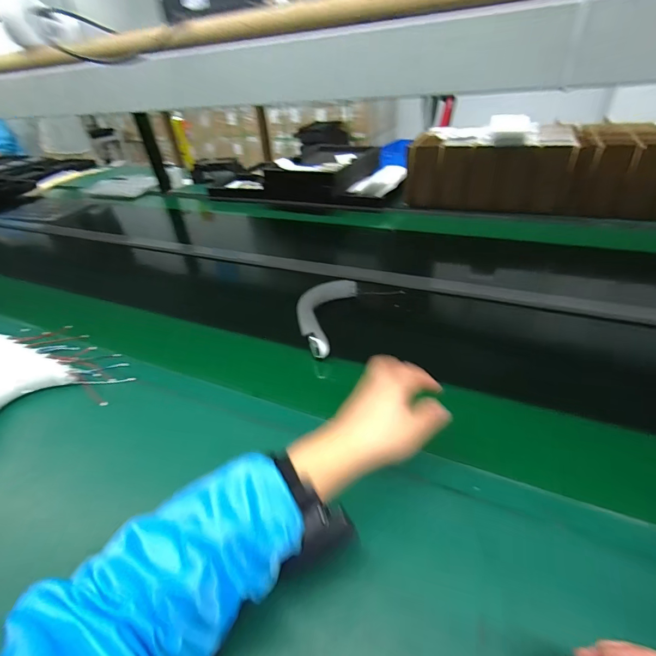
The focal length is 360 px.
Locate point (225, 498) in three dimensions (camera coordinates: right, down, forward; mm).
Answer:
(-86, 143, 299)

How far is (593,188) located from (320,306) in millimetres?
841

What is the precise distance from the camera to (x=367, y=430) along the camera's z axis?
35.3cm

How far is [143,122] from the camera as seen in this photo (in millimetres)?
1314

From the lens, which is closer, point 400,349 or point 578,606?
point 578,606

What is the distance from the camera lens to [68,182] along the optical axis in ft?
6.449

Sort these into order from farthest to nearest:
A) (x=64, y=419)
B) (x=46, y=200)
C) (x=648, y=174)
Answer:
(x=46, y=200) → (x=648, y=174) → (x=64, y=419)

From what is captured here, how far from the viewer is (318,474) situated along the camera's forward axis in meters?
0.324

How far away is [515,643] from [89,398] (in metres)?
0.642

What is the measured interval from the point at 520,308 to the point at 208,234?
5.304ft

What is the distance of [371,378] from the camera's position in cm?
39.8

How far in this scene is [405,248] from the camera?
1298 mm

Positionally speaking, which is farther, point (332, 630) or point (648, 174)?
point (648, 174)

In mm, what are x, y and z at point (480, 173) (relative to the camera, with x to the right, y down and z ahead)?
(465, -470, 1083)

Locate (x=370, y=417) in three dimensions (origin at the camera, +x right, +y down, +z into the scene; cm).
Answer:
(4.3, 9.1, 36.2)

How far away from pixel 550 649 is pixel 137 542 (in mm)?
364

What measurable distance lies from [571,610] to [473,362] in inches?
18.90

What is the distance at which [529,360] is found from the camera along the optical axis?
0.700 m

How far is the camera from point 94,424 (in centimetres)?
55.4

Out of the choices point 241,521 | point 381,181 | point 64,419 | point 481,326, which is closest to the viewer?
point 241,521

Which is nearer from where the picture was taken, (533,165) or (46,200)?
(533,165)

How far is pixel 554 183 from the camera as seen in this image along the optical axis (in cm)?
101.6

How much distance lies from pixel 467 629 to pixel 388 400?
0.684 feet
